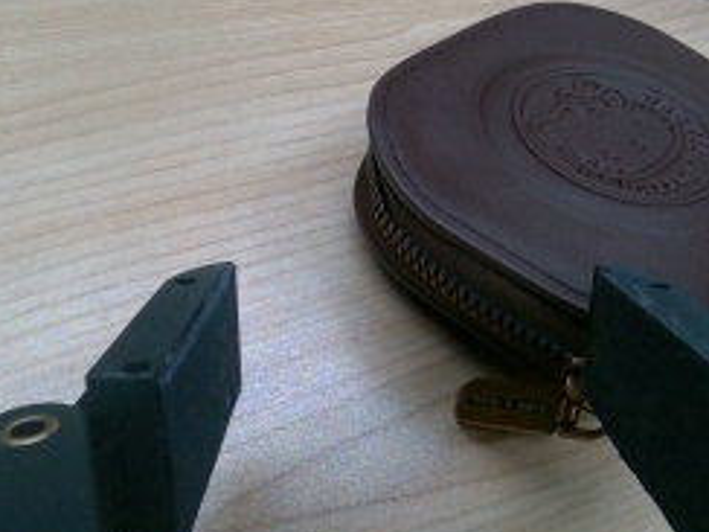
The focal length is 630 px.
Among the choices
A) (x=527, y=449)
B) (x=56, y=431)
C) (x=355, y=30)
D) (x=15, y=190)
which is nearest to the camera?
(x=56, y=431)

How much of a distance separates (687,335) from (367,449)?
2.69 inches

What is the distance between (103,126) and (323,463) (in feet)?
0.355

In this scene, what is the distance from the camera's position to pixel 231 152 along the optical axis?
16.8 centimetres

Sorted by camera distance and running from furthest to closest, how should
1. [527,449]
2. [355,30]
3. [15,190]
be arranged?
1. [355,30]
2. [15,190]
3. [527,449]

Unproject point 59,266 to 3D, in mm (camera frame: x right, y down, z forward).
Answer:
(-67, 0, 142)

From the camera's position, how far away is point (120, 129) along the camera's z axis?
0.169 metres

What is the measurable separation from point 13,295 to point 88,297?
0.053ft

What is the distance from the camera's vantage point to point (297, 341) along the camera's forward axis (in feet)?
0.451

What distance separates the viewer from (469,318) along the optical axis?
0.129 meters

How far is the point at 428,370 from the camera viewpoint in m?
0.136

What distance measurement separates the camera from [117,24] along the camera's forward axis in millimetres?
196

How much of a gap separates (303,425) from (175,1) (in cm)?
15.0

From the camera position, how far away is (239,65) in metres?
0.189

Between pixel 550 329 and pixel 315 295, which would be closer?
pixel 550 329

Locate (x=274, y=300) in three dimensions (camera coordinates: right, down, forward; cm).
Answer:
(-1.8, 0.8, 14.3)

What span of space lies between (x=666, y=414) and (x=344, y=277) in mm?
83

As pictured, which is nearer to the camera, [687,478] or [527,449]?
[687,478]

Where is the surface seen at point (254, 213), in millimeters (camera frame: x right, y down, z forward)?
(-25, -13, 157)

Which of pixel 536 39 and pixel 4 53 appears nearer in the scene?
pixel 536 39

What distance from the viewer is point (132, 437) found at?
70 millimetres

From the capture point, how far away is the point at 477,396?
12.9 centimetres

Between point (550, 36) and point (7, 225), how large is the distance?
0.141 meters
